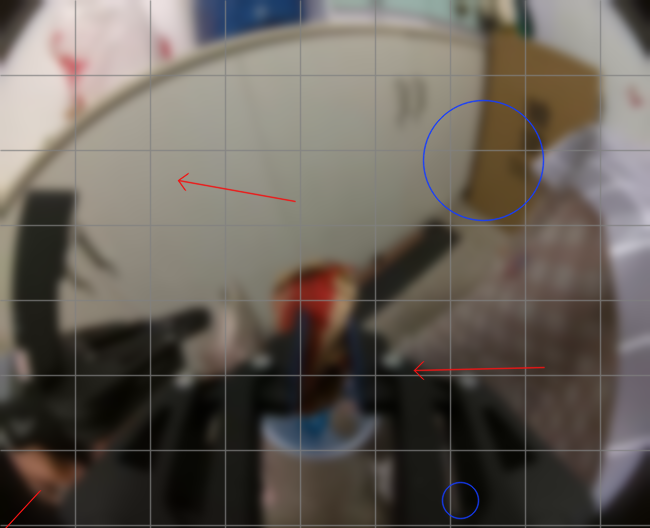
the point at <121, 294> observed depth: 35.6 centimetres
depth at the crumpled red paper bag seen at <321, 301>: 11.0 centimetres
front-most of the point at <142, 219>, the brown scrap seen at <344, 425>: The point at <142, 219>
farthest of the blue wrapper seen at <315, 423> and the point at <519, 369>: The blue wrapper seen at <315, 423>
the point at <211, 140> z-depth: 33.0 centimetres
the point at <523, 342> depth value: 10.9 centimetres
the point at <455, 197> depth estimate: 100.5 centimetres
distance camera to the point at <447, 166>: 80.7 centimetres
